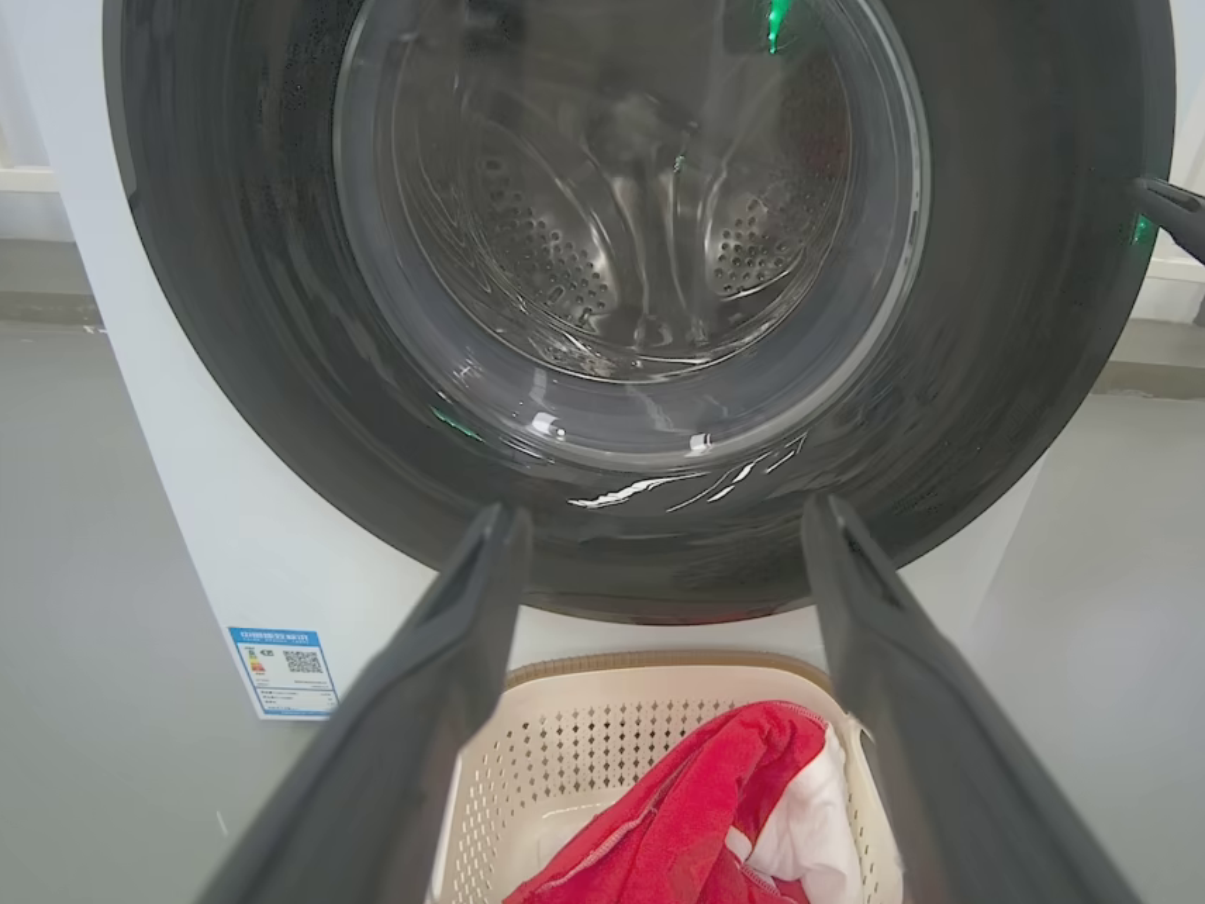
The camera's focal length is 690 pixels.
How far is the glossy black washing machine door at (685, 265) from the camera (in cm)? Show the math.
Physical span ≈ 47.7 cm
Edges: (152, 265), (1145, 265)
Span in the image = 1145 - 152 = 993 px
Depth = focal length × physical span / span in the image = 690 × 47.7 / 993 = 33.1 cm
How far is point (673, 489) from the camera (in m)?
0.444
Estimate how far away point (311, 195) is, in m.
0.356
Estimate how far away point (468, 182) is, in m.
0.396
